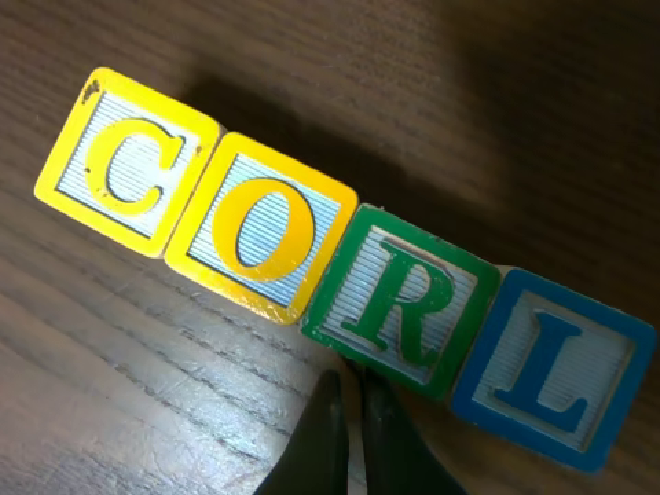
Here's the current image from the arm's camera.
Q1. I'm wondering how far the surface at (x=80, y=43) is from the surface at (x=200, y=444).
Options: 0.037m | 0.110m | 0.054m | 0.077m
A1. 0.110m

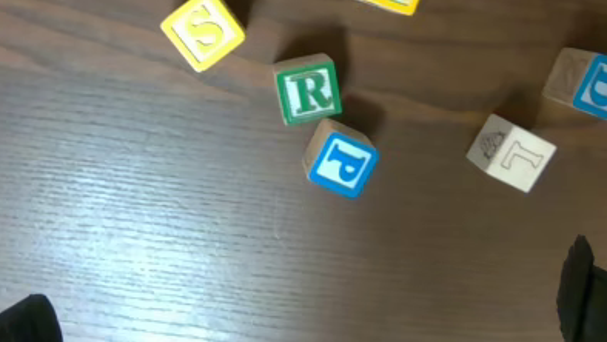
Q2. I'm wondering how far the surface at (x=466, y=168) is from the surface at (x=59, y=170).
Options: 0.239m | 0.497m | 1.033m
A2. 0.239m

